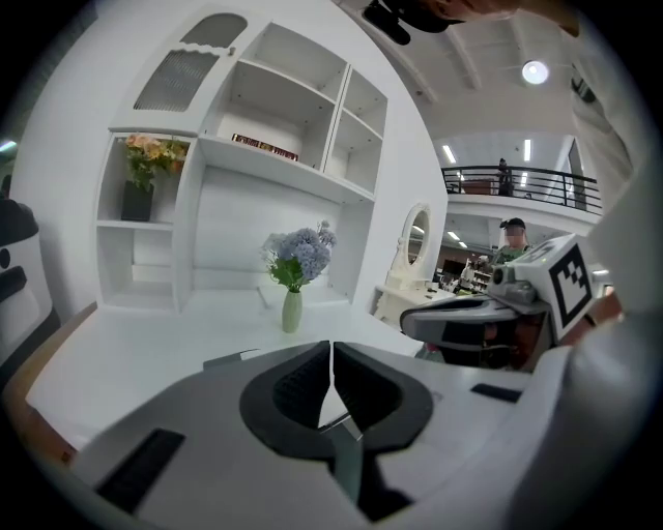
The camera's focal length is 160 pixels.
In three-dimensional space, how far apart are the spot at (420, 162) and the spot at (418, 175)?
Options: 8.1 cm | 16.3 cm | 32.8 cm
16.3 cm
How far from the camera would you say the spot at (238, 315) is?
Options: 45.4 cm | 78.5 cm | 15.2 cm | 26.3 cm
45.4 cm
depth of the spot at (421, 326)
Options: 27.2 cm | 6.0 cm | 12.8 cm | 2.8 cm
12.8 cm
